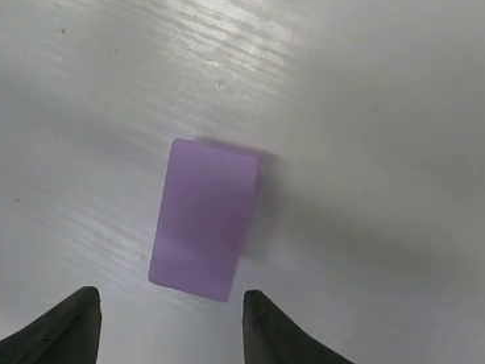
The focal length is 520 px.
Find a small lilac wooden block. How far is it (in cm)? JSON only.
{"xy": [205, 218], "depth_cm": 17.4}
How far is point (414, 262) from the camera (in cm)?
18.5
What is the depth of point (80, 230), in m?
0.213
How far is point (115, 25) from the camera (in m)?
0.187
